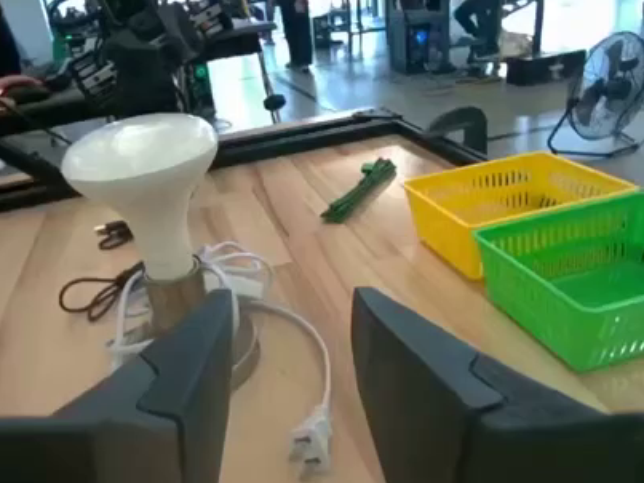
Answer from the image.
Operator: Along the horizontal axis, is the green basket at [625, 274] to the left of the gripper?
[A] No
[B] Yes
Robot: A
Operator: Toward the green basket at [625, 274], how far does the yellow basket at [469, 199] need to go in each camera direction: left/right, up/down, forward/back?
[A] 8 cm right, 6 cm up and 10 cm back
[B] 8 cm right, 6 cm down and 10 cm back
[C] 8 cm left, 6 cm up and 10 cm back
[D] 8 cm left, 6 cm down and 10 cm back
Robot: B
